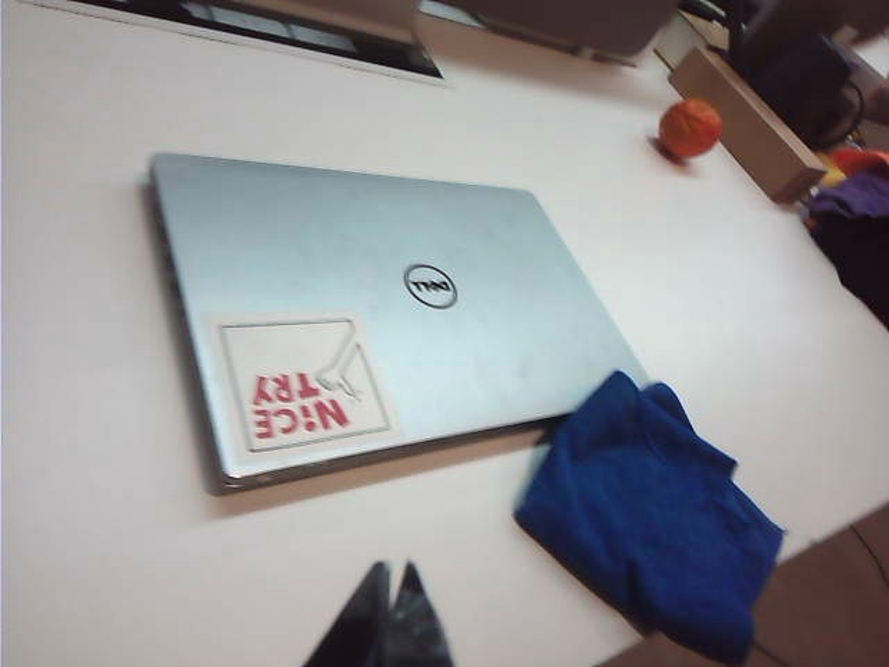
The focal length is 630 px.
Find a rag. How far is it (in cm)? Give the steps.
Location: (653, 514)
Edge pixels: (559, 425), (754, 602)
Apparent size = √((754 − 559)² + (602 − 425)²) = 263 px
Physical size ≈ 17.0 cm
Distance = focal length × physical size / apparent size = 630 × 17.0 / 263 = 40.7 cm
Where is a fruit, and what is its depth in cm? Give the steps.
Location: (689, 128)
Edge pixels: (669, 108), (709, 148)
Apparent size = √((709 − 669)² + (148 − 108)²) = 57 px
Physical size ≈ 7.4 cm
Distance = focal length × physical size / apparent size = 630 × 7.4 / 57 = 81.8 cm
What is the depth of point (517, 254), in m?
0.511
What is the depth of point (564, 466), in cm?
39.0
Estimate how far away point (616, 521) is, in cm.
38.5
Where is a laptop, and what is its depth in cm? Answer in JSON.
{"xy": [382, 305], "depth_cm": 40.7}
